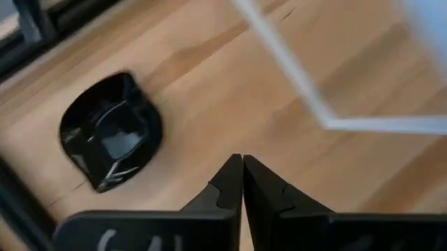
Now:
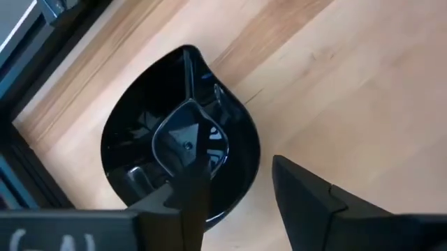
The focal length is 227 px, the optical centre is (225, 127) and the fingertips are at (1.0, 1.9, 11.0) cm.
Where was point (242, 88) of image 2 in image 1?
[156, 99]
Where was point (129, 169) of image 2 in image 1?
[88, 138]
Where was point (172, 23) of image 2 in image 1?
[117, 56]
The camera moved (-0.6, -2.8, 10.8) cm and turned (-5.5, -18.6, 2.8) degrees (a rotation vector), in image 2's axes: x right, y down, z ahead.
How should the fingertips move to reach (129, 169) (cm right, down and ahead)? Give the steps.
In image 1: (88, 138)
Lens distortion: small
Without the rotation = (88, 138) rotated by (5.5, 18.6, -2.8) degrees = (175, 120)
Shift in y = 120 − 169 = -49 px
Pixels from centre = 120 − 127 = -7 px
Depth = (focal length × move down − pixels from centre × move ahead) / shift = (227 × (-2.8) − (-7) × 10.8) / (-49) = (-635.6 − (-75.6)) / (-49) = -560 / (-49) = 11.4 cm
Right of the camera = (x − centre x) × depth / focal length = (129 − 225) × 11.4 / 227 = -4.8 cm
Down from the camera = (y − centre y) × depth / focal length = (169 − 127) × 11.4 / 227 = 2.1 cm
Offset = (right, down, depth) − fingertips = (-4.8, 2.1, 11.4) − (1.0, 1.9, 11.0) = (-5.8, 0.2, 0.4) cm
Between the fingers? no
